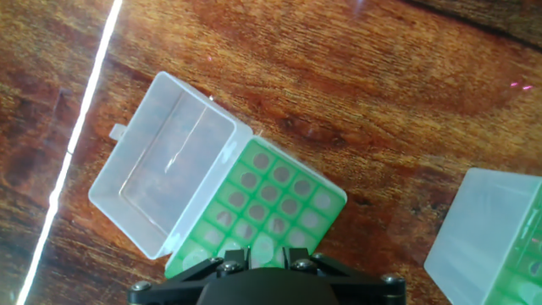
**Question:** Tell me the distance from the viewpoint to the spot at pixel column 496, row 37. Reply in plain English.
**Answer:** The spot at pixel column 496, row 37 sits about 39.0 cm away.

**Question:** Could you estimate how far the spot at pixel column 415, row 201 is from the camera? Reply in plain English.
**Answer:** Looks like 40.3 cm.

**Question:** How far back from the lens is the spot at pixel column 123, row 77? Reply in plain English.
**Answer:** The camera is 40.9 cm from the spot at pixel column 123, row 77.

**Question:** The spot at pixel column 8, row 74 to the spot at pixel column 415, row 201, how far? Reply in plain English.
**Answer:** ~45.6 cm

